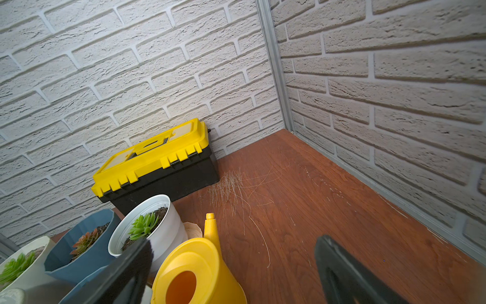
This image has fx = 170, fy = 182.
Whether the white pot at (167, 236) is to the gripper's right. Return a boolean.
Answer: false
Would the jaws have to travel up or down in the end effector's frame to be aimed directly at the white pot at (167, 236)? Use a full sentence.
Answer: To aim directly at the white pot at (167, 236), the end effector must shift, in its own frame, down.
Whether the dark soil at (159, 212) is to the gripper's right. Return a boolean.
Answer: false
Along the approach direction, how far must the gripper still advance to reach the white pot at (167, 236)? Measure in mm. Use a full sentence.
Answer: Along where the gripper points, the separation between its tips and the white pot at (167, 236) is 149 mm.
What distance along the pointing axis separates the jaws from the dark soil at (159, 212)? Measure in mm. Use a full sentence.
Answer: Only counting the approach direction, the dark soil at (159, 212) is forward of the fingertip plane by 222 mm.
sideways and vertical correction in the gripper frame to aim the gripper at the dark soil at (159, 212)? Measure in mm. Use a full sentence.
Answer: To line the gripper up with the dark soil at (159, 212) in its own frame, it should move 172 mm to the left and 204 mm down.
